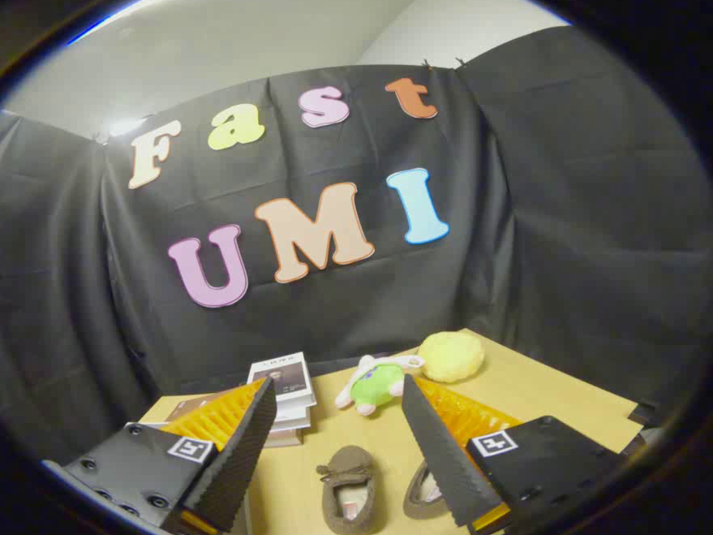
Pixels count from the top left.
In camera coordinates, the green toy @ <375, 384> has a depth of 53.1 centimeters.
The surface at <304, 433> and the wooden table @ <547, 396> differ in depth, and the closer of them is the wooden table @ <547, 396>.
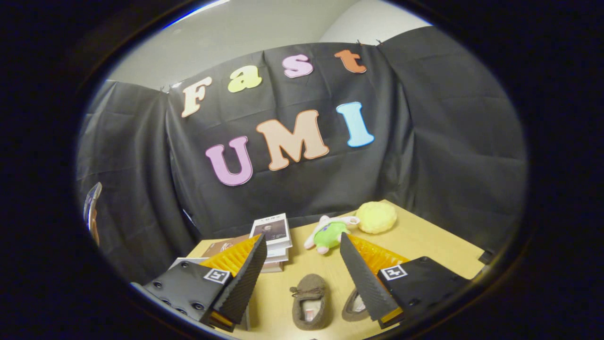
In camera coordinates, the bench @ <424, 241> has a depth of 38.6 centimeters.
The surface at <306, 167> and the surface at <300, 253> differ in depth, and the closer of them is the surface at <300, 253>.
